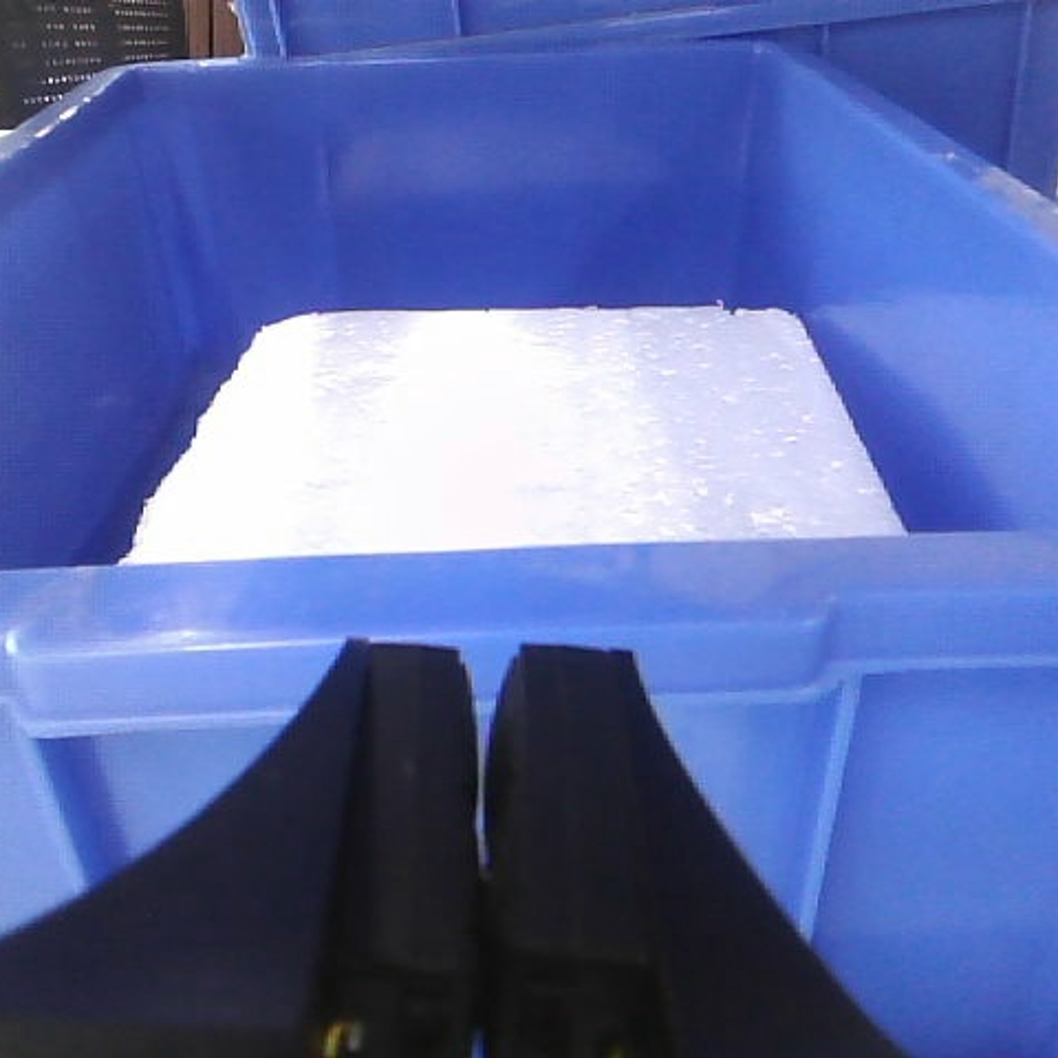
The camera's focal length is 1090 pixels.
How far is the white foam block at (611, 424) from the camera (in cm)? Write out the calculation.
True span ~ 23.8 cm
Opposite edges: (194, 440), (846, 415)
Span in the image = sqrt((846 - 194)**2 + (440 - 415)**2) = 652 px
Distance = focal length * true span / span in the image = 1090 * 23.8 / 652 = 39.8 cm
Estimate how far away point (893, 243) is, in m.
0.387
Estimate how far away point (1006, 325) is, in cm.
30.4
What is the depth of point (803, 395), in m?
0.408
